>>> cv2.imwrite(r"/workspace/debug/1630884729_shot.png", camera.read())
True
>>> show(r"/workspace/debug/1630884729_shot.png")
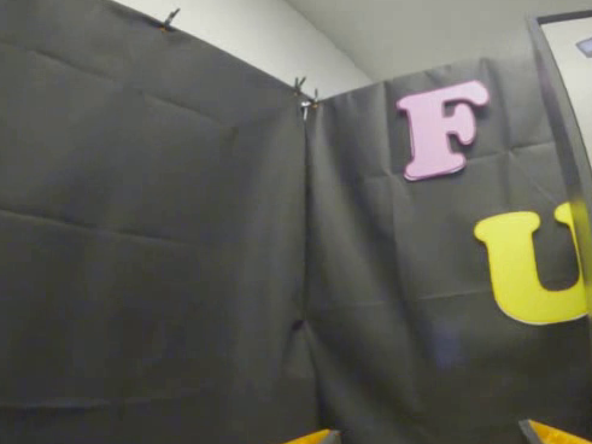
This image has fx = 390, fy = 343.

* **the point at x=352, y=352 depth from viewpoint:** 965 millimetres
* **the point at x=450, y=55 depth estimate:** 2461 millimetres
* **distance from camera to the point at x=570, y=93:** 386 millimetres
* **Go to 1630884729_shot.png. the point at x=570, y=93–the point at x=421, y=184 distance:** 645 millimetres
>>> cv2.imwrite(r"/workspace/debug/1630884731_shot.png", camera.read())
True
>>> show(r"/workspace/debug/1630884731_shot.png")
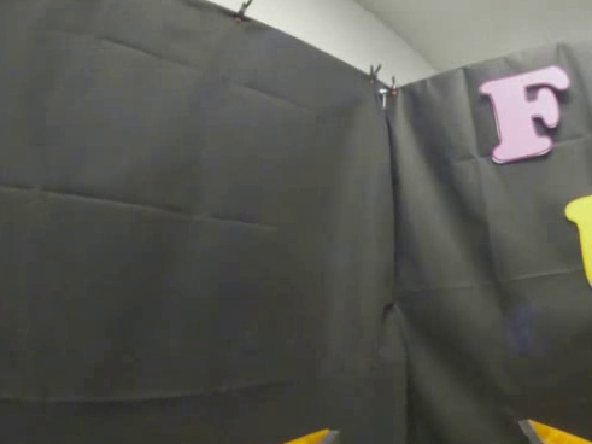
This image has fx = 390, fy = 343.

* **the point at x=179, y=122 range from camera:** 790 millimetres
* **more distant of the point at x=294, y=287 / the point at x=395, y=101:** The point at x=395, y=101
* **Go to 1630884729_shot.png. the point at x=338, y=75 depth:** 2385 millimetres
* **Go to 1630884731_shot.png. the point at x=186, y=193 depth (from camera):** 767 millimetres
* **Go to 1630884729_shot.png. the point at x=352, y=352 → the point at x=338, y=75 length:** 2055 millimetres
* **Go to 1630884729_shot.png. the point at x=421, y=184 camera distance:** 1026 millimetres
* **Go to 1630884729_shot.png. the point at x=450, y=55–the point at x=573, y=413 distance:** 2723 millimetres
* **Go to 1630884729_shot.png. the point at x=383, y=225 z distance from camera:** 1043 millimetres
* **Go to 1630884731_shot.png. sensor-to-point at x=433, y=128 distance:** 1144 millimetres
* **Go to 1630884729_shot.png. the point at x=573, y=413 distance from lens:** 598 millimetres
